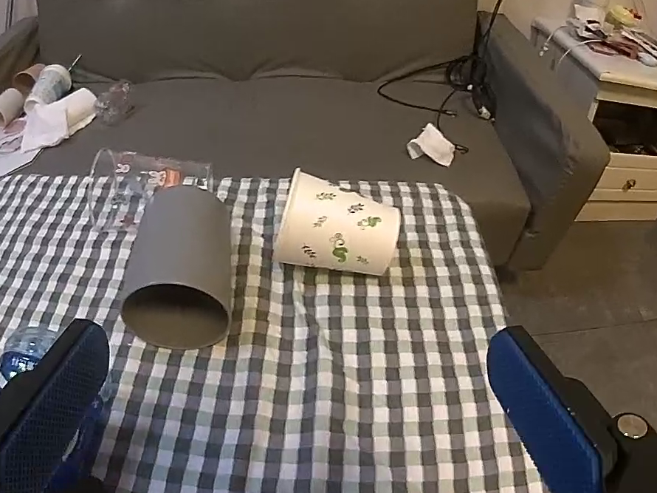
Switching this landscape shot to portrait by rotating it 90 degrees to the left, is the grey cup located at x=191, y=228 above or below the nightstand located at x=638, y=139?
Below
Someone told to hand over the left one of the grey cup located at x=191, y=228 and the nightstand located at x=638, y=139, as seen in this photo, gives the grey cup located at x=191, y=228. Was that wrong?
No
